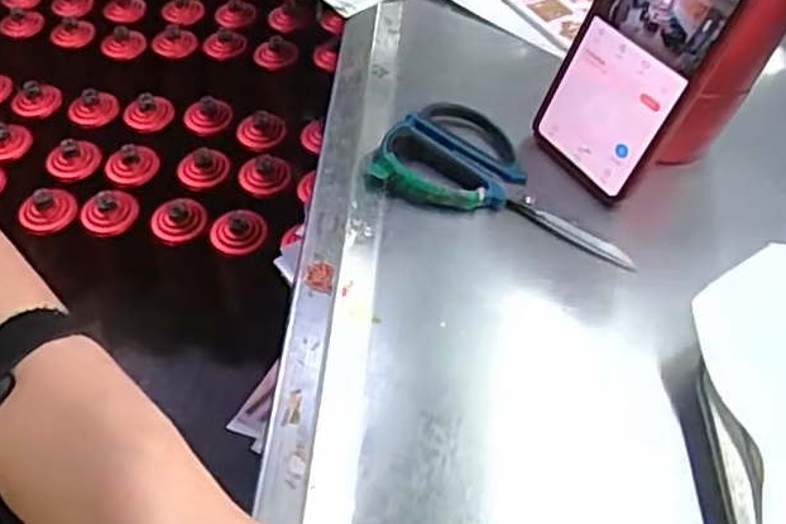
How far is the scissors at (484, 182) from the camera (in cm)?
47.8
